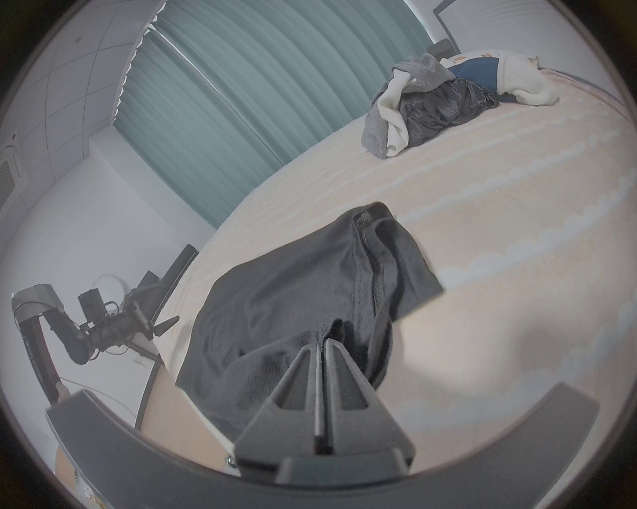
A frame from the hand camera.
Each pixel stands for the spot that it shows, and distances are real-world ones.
Measured point to point, the point at 339,164 and the point at 214,207 are two hundred thirty-five centimetres apart.
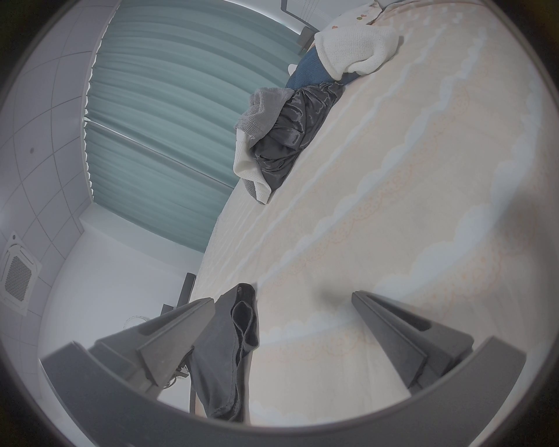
Measured point to point, the point at 287,123 and the point at 287,202 are seventeen centimetres apart.
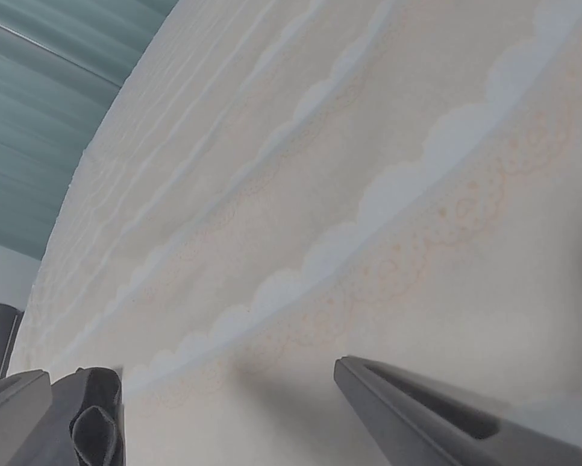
Measured point to point, the point at 279,299 and the point at 144,161 are twenty-eight centimetres apart.
